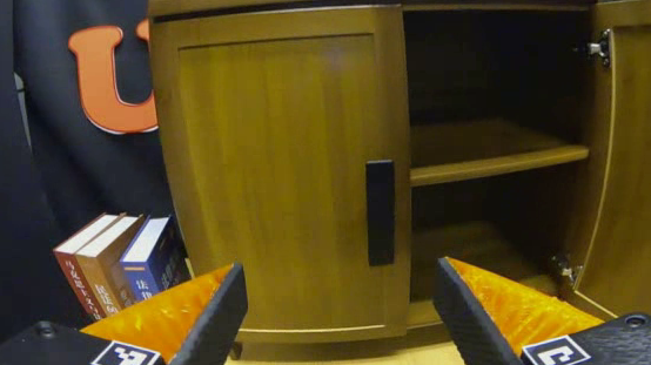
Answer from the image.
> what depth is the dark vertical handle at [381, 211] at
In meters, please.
Around 0.420 meters.
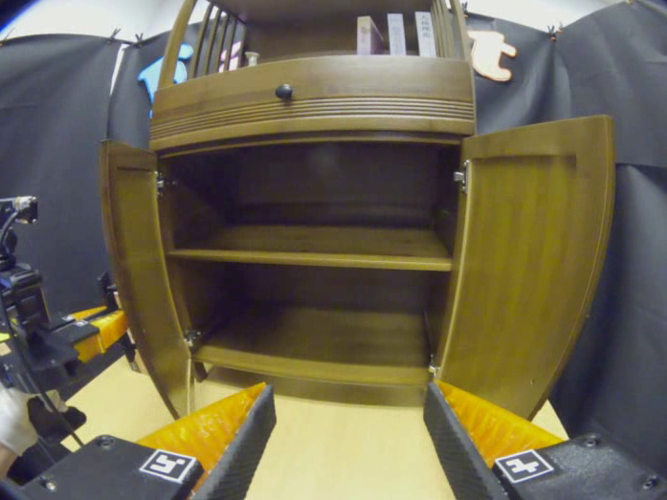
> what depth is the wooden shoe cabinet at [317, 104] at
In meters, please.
Around 0.420 meters.
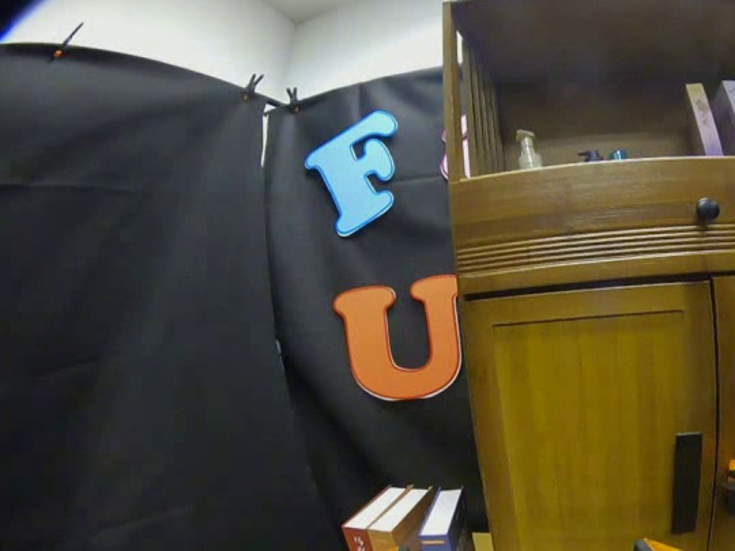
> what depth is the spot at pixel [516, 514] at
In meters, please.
Around 0.420 meters.
